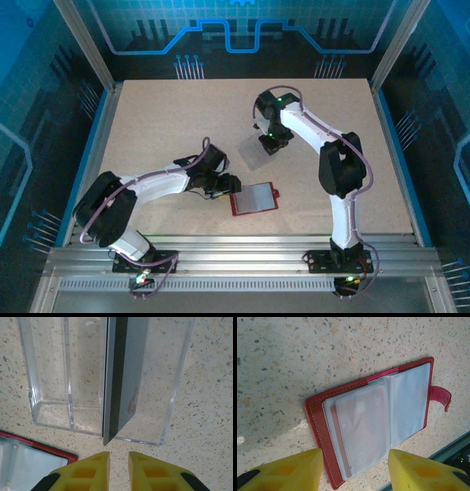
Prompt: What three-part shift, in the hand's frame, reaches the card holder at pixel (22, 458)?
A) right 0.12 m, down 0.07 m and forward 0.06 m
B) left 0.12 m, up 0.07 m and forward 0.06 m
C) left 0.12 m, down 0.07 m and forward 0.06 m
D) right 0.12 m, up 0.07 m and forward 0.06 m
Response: C) left 0.12 m, down 0.07 m and forward 0.06 m

